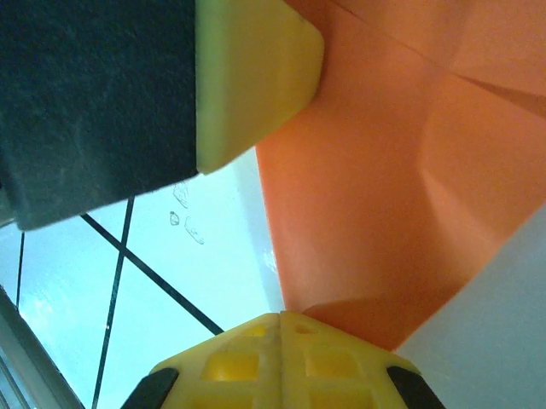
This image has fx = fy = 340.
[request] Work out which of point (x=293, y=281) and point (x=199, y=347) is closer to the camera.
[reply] Point (x=199, y=347).
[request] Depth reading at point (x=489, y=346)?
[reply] 6.7 cm.
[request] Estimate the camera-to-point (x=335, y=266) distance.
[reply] 8.5 cm.
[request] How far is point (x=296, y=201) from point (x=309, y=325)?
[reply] 3.2 cm.
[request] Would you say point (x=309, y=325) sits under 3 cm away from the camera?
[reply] No.
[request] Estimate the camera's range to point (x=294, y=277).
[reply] 9.3 cm.
